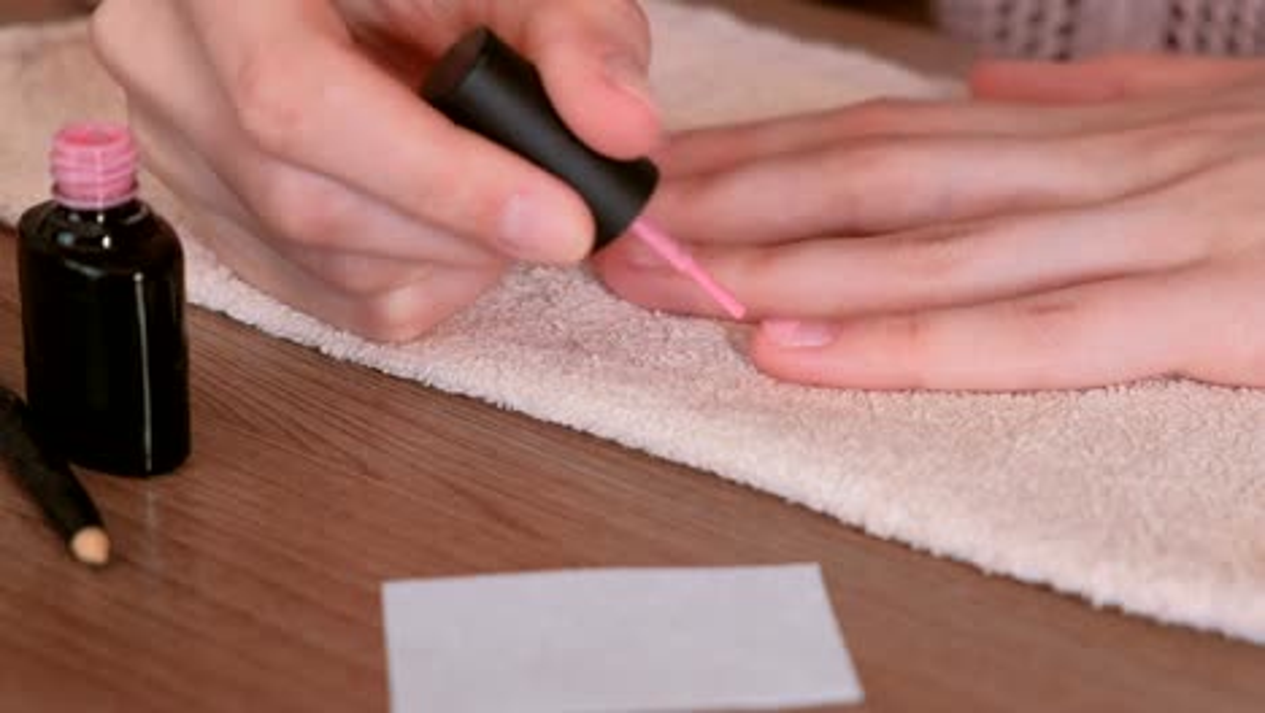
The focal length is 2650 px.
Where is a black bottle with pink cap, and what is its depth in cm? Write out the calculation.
Position in the image: (104, 311)
Edges: (85, 122), (122, 473)
Apparent size = √((122 - 85)² + (473 - 122)²) = 353 px
Real size ≈ 6.0 cm
Depth = focal length · real size / apparent size = 2650 · 6.0 / 353 = 45.0 cm
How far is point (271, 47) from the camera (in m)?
0.459
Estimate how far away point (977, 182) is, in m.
0.555
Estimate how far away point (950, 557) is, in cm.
45.6
